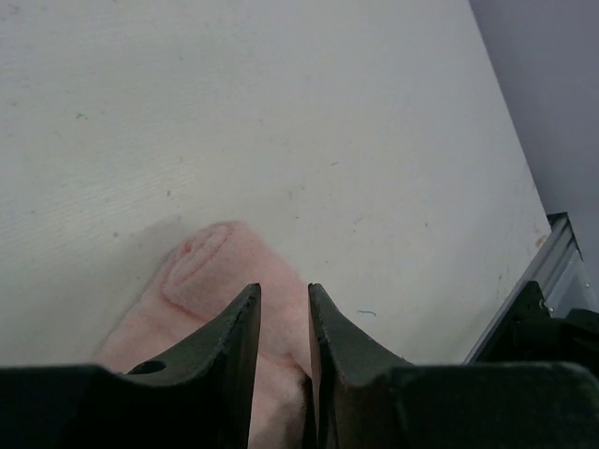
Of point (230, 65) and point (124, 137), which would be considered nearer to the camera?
point (124, 137)

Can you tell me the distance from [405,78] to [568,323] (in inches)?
13.48

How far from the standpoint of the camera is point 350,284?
33.7 centimetres

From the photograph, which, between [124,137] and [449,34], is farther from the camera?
[449,34]

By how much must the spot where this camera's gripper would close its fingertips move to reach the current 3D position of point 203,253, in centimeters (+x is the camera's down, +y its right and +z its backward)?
(-0.9, -5.2, -6.8)

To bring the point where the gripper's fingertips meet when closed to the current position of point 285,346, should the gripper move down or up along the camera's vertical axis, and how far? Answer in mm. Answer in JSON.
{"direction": "down", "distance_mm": 54}

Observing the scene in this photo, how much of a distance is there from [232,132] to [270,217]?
0.240 feet

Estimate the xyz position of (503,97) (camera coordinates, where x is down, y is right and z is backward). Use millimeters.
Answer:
(-207, 314, -575)

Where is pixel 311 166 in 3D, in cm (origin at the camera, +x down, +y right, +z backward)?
(-5.5, 0.5, -32.8)

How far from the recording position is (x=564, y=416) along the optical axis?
0.102ft

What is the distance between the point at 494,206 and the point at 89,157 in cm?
49.5

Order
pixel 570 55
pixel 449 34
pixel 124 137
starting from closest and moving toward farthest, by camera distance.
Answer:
1. pixel 124 137
2. pixel 449 34
3. pixel 570 55

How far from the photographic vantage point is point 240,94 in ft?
0.967

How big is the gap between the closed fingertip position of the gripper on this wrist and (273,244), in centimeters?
14.8

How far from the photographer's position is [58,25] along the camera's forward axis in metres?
0.224

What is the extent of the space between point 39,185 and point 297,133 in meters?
0.196

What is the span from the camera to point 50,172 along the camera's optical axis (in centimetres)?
21.2

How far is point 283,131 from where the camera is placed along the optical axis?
315mm

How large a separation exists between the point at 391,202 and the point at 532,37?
41.1 centimetres

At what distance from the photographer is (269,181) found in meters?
0.300

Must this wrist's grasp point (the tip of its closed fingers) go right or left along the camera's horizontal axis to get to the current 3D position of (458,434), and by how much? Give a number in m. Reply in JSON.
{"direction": "right", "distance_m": 0.021}

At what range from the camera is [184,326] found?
230mm

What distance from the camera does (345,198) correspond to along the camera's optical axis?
0.348 m

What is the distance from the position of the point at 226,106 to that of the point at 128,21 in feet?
0.280

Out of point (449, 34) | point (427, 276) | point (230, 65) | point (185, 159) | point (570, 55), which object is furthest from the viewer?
point (570, 55)

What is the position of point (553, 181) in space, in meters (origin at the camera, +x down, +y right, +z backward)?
(-0.081, 0.432, -0.629)

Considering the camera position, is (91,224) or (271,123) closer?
(91,224)
